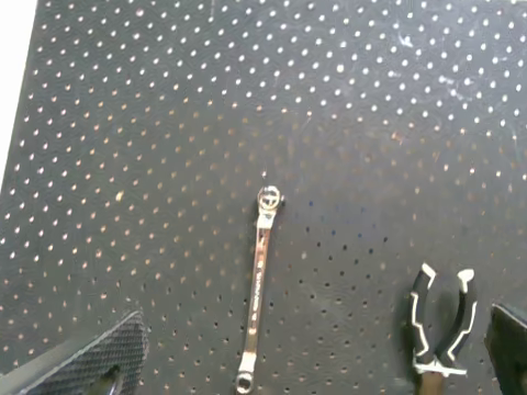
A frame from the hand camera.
The approach depth from the fingertips to the pegboard at (349, 132) is about 280 mm.
To bring the tool in line with the pegboard at (349, 132), nudge it right.
Only counting the approach direction, the pliers at (445, 328) is forward of the fingertip plane by 184 mm.
Measured left/right from the fingertips, the pliers at (445, 328) sits 118 mm to the right.
